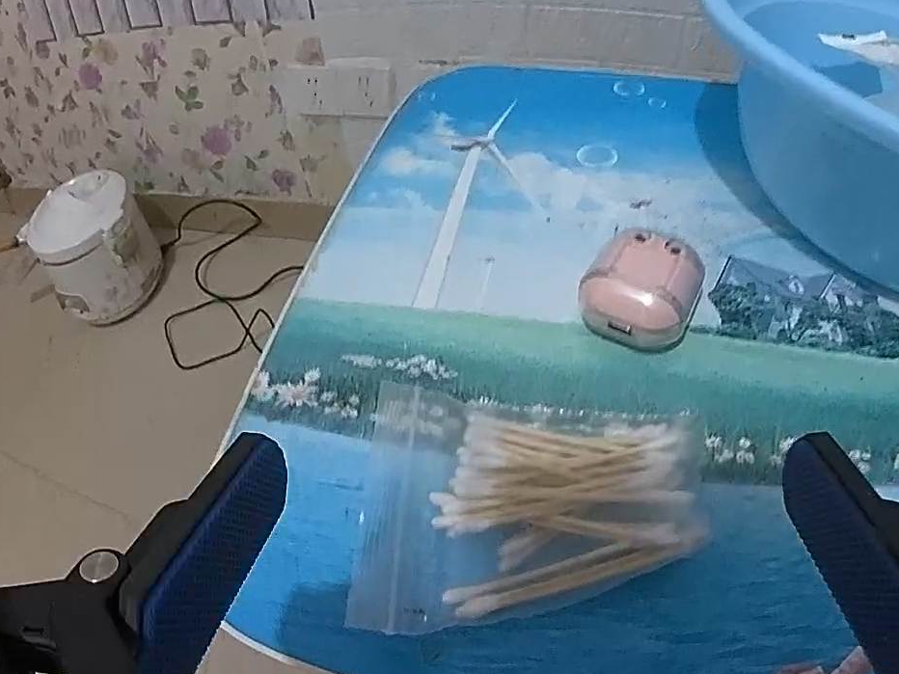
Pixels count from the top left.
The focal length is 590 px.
> Is the strip of image to the left of the white pot seen at (92, 241) narrower than the strip to its right?
yes
> Which half of the photo could you skip when looking for the pink case seen at (639, 293), right or left?
left
> In the sentence 'the white pot seen at (92, 241) is ___ than the pink case seen at (639, 293)', which word makes the sentence true, bigger or smaller?
bigger
> Which would need the smaller protective sleeve, the white pot seen at (92, 241) or the pink case seen at (639, 293)?
the pink case
